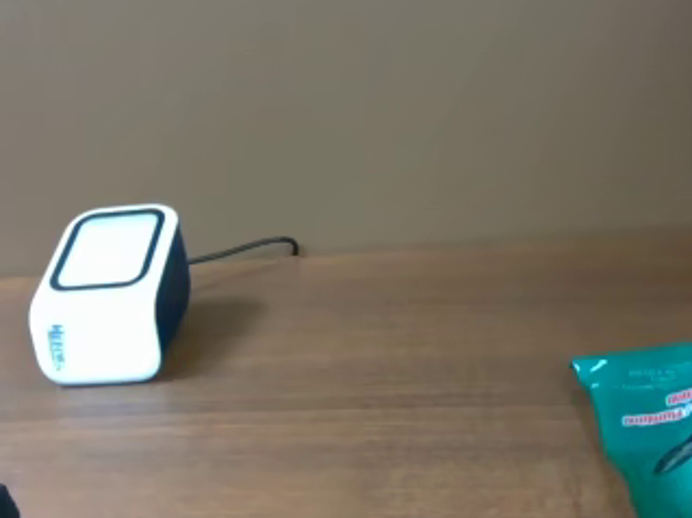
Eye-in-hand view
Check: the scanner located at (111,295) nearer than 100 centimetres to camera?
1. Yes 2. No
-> 1.
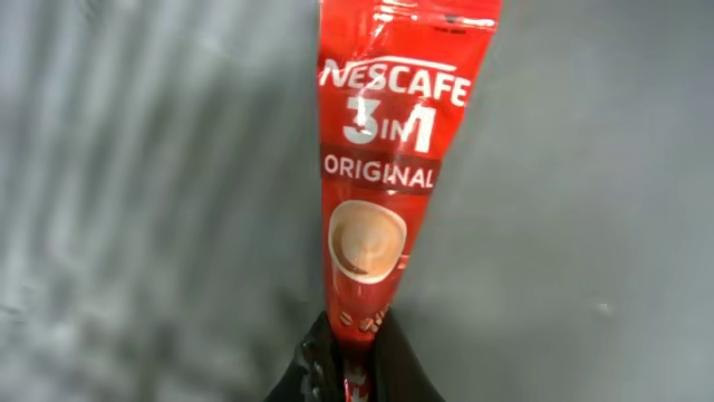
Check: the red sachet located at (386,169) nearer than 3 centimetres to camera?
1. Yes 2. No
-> 2.
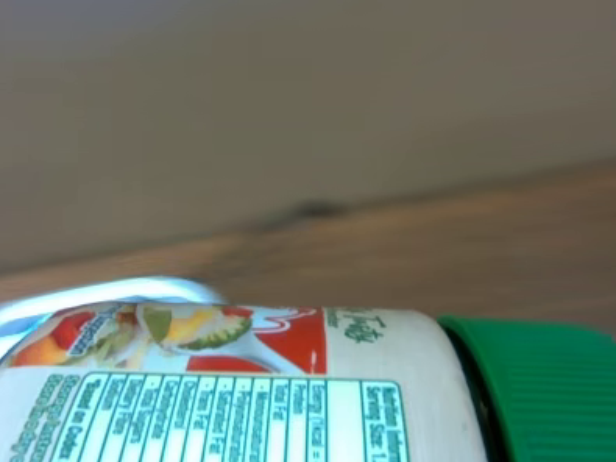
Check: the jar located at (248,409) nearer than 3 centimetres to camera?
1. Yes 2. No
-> 2.
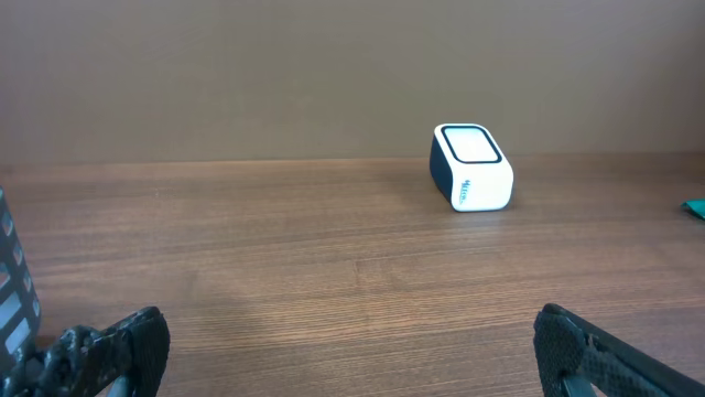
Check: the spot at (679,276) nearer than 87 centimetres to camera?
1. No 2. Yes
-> 2.
